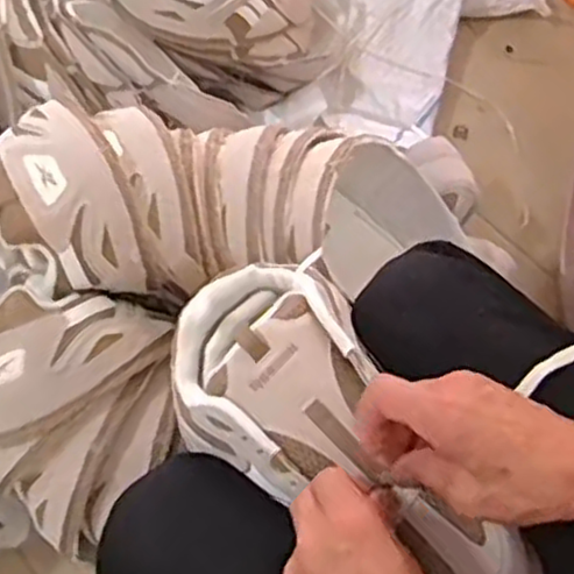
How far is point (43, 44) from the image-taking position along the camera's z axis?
0.717 meters

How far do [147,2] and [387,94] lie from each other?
1.081 ft

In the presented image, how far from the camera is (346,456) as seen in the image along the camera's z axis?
18.29 inches

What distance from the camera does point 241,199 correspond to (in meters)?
0.587

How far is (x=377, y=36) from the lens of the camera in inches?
38.79

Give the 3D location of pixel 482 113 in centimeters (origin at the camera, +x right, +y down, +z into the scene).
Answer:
(24.6, -21.8, 98.2)

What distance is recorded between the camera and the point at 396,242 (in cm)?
69.1

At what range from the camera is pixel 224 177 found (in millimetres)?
591

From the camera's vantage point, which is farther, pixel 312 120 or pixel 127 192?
pixel 312 120

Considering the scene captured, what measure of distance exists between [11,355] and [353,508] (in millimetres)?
254

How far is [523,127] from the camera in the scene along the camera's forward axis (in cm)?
103.3

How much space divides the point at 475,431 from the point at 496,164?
629mm

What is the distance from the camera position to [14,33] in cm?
71.5

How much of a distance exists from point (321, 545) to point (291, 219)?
0.241 meters

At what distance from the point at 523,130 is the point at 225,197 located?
1.913 ft

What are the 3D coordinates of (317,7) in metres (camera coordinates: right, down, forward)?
(0.038, -0.352, 0.973)

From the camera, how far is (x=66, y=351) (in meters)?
0.536

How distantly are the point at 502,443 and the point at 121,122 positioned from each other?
1.136ft

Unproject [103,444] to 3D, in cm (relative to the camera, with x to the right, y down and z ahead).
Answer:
(-12.1, 10.1, 55.1)
